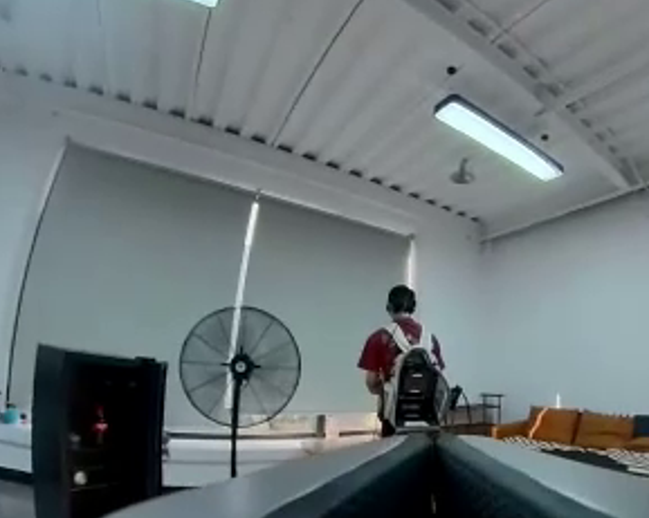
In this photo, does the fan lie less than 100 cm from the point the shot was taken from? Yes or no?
no

